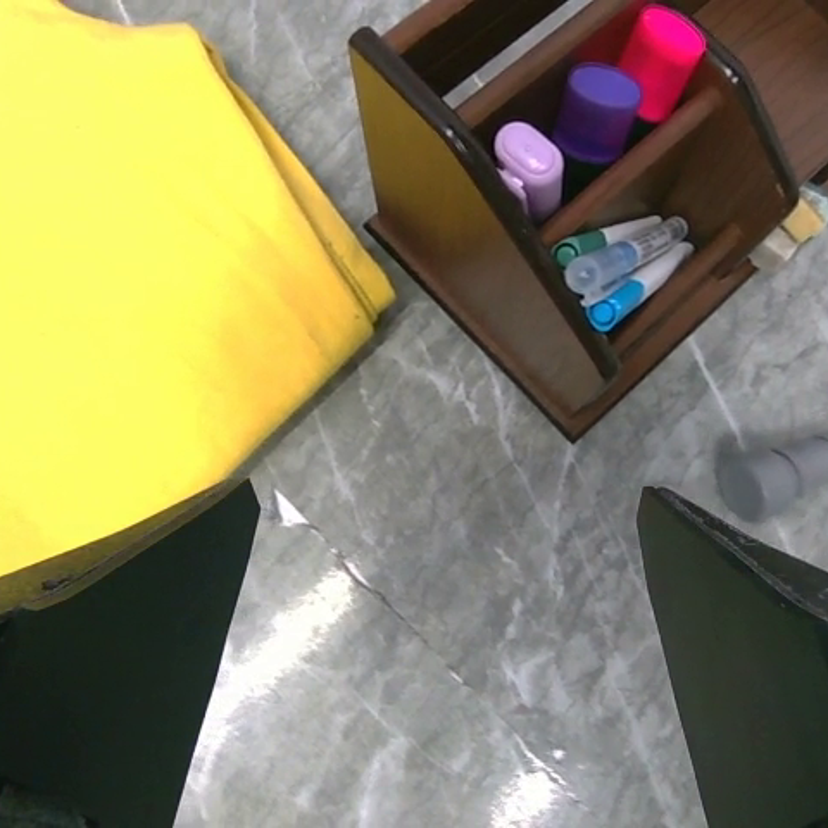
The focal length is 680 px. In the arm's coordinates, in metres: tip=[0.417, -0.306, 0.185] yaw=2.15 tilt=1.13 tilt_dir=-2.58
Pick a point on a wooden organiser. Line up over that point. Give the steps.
Wooden organiser: pixel (797, 81)
Where the gripper would land: (445, 544)
Gap right in the picture ≈ 0.137 m
Gap up in the picture ≈ 0.178 m
Picture right, in the arm's axes = (cos(yaw), sin(yaw)) = (cos(2.15), sin(2.15)) = (-0.547, 0.837)
Picture up, in the arm's axes = (-sin(yaw), cos(yaw)) = (-0.837, -0.547)
Move = gap right × picture right + gap up × picture up = 0.137 × (-0.547, 0.837) + 0.178 × (-0.837, -0.547) = (-0.224, 0.017) m
Goal = tip + move = (0.417, -0.306) + (-0.224, 0.017) = (0.193, -0.289) m
Length of the move = √((-0.224)² + 0.017²) = 0.225 m
Lined up before the move (within 0.02 m)? 0.225 ≥ 0.02, so no
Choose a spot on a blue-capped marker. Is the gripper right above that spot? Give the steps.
Blue-capped marker: pixel (609, 311)
Where the gripper would land: (445, 544)
Gap right in the picture ≈ 0.053 m
Gap up in the picture ≈ 0.070 m
Picture right, in the arm's axes = (cos(yaw), sin(yaw)) = (cos(2.15), sin(2.15)) = (-0.547, 0.837)
Picture up, in the arm's axes = (-sin(yaw), cos(yaw)) = (-0.837, -0.547)
Move = gap right × picture right + gap up × picture up = 0.053 × (-0.547, 0.837) + 0.070 × (-0.837, -0.547) = (-0.088, 0.006) m
Goal = tip + move = (0.417, -0.306) + (-0.088, 0.006) = (0.329, -0.300) m
Length of the move = √((-0.088)² + 0.006²) = 0.088 m
Lined up (within 0.02 m)? 0.088 ≥ 0.02, so no
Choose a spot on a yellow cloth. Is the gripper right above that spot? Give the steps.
Yellow cloth: pixel (150, 285)
Where the gripper would land: (445, 544)
Gap right in the picture ≈ -0.132 m
Gap up in the picture ≈ 0.107 m
Picture right, in the arm's axes = (cos(yaw), sin(yaw)) = (cos(2.15), sin(2.15)) = (-0.547, 0.837)
Picture up, in the arm's axes = (-sin(yaw), cos(yaw)) = (-0.837, -0.547)
Move = gap right × picture right + gap up × picture up = -0.132 × (-0.547, 0.837) + 0.107 × (-0.837, -0.547) = (-0.017, -0.169) m
Goal = tip + move = (0.417, -0.306) + (-0.017, -0.169) = (0.400, -0.475) m
Length of the move = √((-0.017)² + (-0.169)²) = 0.170 m
Lined up (within 0.02 m)? 0.170 ≥ 0.02, so no
